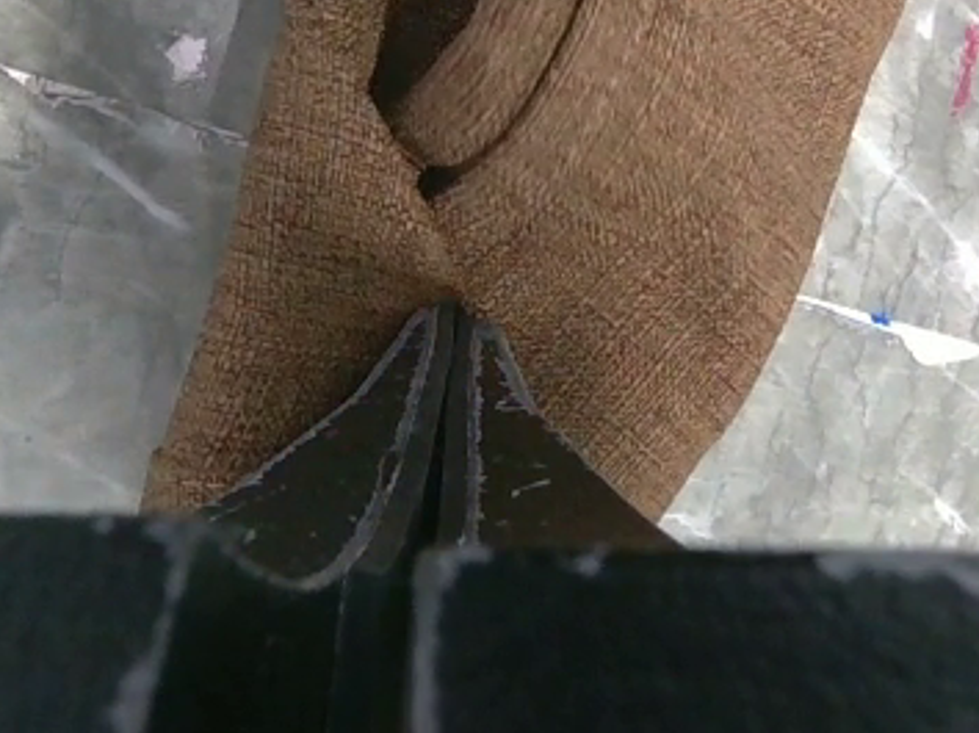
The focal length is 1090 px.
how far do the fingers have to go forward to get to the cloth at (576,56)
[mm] Roughly 25 millimetres.
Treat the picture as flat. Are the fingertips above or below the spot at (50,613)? In the picture, the fingertips are above the spot at (50,613).
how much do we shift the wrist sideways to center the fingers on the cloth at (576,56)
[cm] Something like 1.5 centimetres to the right.
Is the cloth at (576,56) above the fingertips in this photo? Yes.
